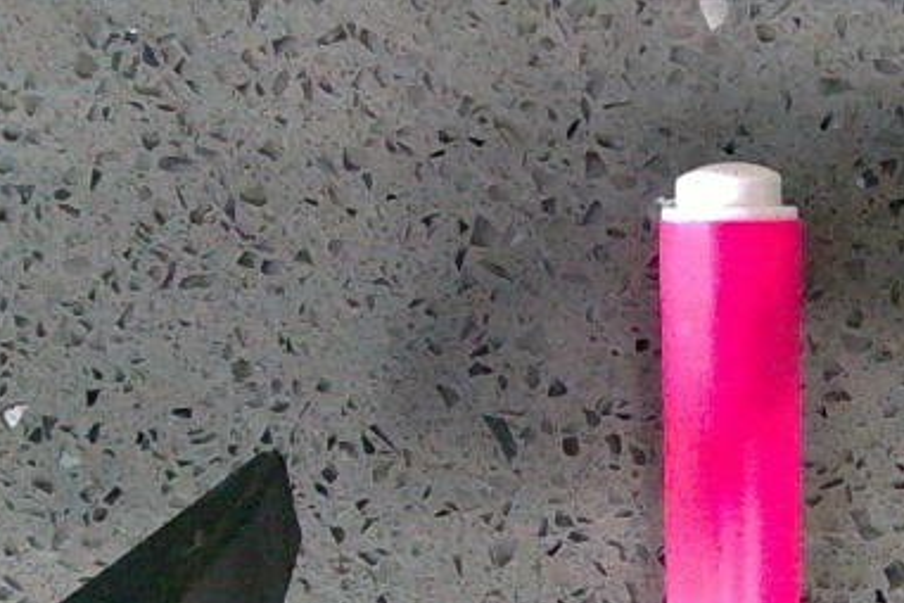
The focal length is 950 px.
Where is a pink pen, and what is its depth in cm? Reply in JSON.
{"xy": [731, 243], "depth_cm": 9.8}
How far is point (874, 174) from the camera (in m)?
0.109
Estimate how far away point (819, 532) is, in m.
0.112
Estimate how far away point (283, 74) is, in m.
0.113
